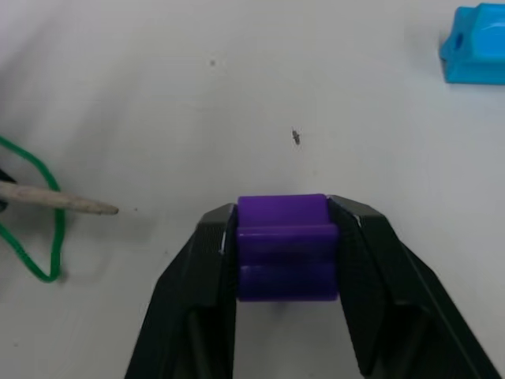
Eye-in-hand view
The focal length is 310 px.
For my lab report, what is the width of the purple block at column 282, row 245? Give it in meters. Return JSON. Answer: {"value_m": 0.026}
